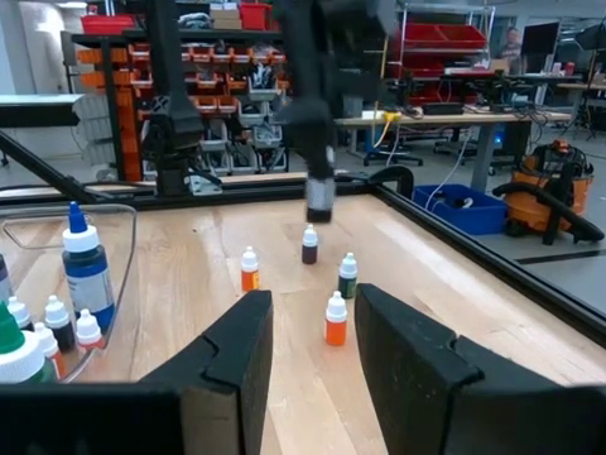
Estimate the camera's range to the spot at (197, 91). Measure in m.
2.02 m.
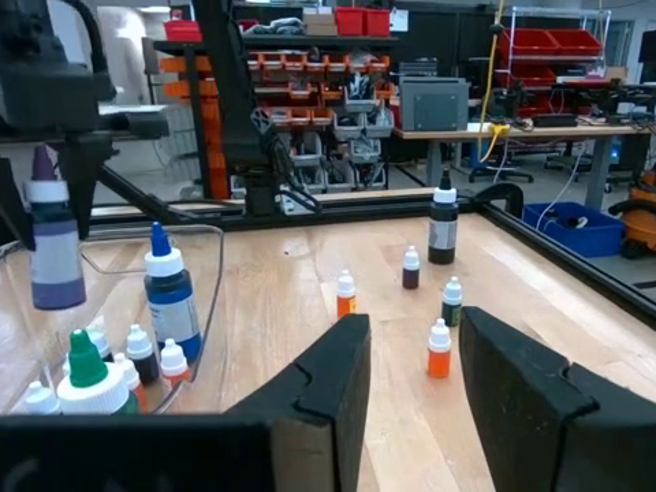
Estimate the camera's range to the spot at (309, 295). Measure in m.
0.49 m.
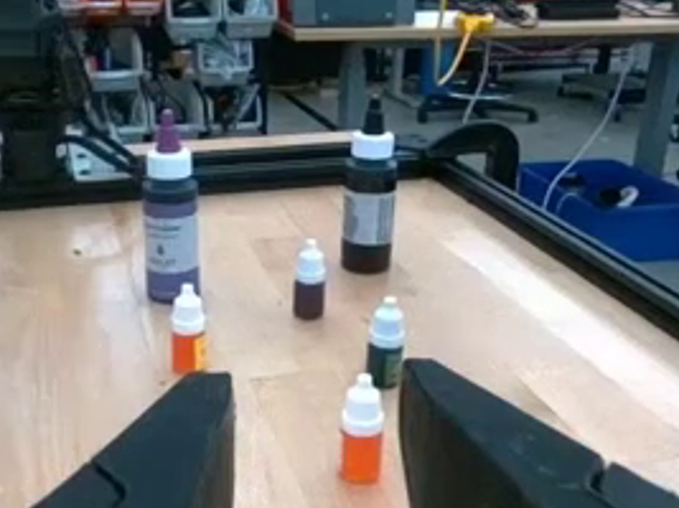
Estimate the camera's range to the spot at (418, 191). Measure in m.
0.76 m.
